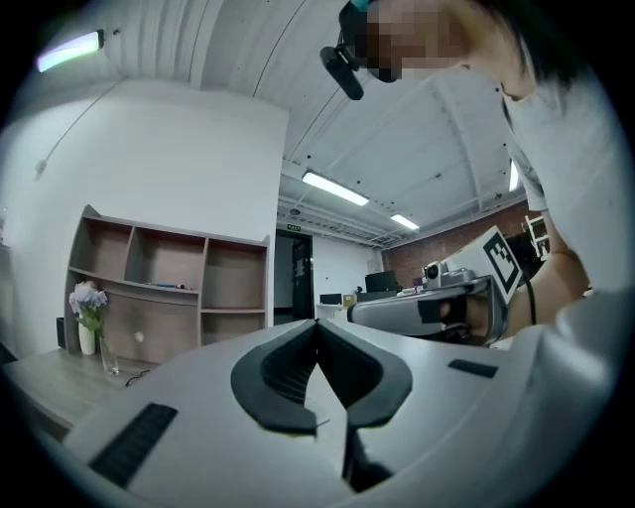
[request] How far is the point at x=401, y=177 located from the point at x=305, y=195?
1) 992 centimetres 2) 175 centimetres 3) 557 centimetres 4) 312 centimetres
[reply] 2)
[request] Now find how far the point at x=361, y=363 is from the point at x=368, y=230.
1) 911 centimetres 2) 200 centimetres 3) 427 centimetres 4) 94 centimetres
[reply] 3)
[request] distance camera the point at x=401, y=177
1) 228 centimetres 2) 109 centimetres
[reply] 1)
